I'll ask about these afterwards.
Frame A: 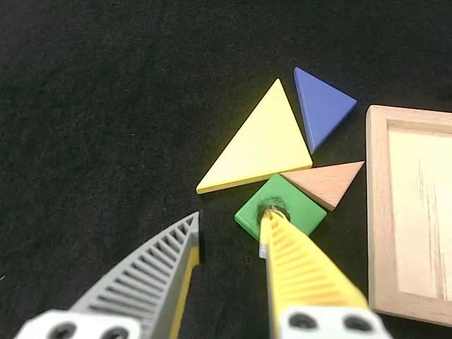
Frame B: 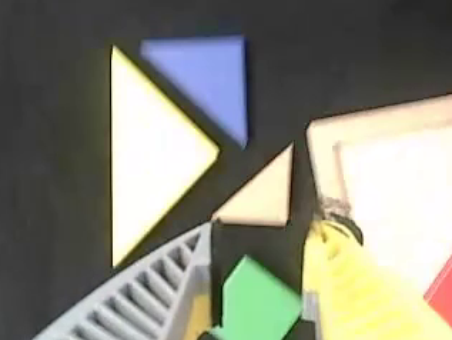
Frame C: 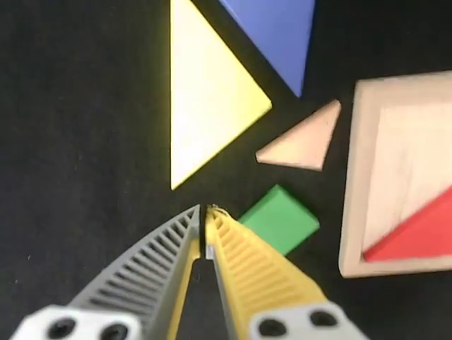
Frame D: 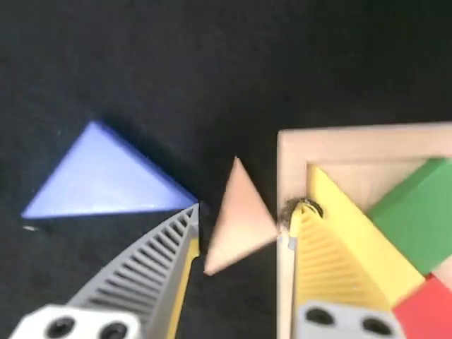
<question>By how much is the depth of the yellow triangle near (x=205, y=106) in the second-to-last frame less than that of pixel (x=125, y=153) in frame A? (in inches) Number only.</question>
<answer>1.8</answer>
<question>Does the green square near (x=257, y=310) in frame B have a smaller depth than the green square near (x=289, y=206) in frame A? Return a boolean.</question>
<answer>false</answer>
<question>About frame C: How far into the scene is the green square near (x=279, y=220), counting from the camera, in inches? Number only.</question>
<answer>7.2</answer>
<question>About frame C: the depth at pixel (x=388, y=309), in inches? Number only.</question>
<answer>8.9</answer>
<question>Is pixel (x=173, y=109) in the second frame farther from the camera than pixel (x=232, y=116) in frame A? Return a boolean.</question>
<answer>true</answer>
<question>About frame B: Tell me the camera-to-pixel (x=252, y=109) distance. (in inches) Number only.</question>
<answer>11.9</answer>
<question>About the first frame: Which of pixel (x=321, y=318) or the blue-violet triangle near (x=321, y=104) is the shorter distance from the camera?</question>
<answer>pixel (x=321, y=318)</answer>
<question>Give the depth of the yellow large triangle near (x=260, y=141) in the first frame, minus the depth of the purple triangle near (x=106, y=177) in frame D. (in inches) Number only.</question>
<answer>3.0</answer>
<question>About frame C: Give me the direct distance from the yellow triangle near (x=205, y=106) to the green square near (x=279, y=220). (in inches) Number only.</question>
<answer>3.1</answer>
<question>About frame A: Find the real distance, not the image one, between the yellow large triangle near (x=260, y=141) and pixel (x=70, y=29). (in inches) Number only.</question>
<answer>7.1</answer>
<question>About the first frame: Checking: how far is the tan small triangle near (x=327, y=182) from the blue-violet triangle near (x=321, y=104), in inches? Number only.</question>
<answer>2.1</answer>
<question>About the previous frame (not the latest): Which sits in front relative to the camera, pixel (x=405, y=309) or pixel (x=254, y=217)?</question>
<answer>pixel (x=254, y=217)</answer>
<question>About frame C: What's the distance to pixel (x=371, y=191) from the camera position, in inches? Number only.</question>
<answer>7.1</answer>
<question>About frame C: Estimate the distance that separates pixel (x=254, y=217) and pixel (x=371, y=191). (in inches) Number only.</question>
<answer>2.6</answer>
